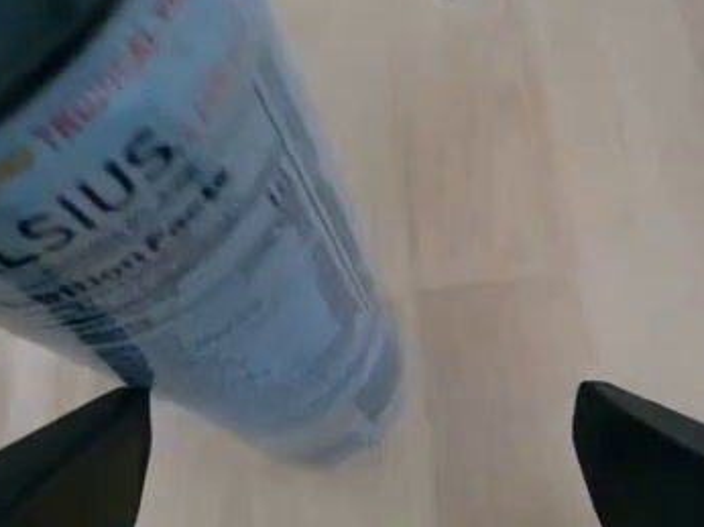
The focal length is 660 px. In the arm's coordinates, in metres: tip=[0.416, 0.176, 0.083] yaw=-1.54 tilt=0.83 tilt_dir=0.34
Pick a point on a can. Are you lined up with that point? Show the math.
Can: pixel (60, 186)
Going straight down, the gripper lands at: (431, 495)
Offset right in the image ≈ -0.015 m
Offset up in the image ≈ 0.009 m
Image right, in the arm's axes = (cos(yaw), sin(yaw)) = (cos(-1.54), sin(-1.54)) = (0.031, -1.000)
Image up, in the arm's axes = (-sin(yaw), cos(yaw)) = (1.000, 0.031)
Move = offset right · image right + offset up · image up = -0.015 · (0.031, -1.000) + 0.009 · (1.000, 0.031) = (0.009, 0.015) m
New position = tip + move = (0.416, 0.176) + (0.009, 0.015) = (0.425, 0.191) m
Distance to move = √(0.009² + 0.015²) = 0.017 m
Lined up (within 0.02 m)? 0.017 < 0.02, so yes
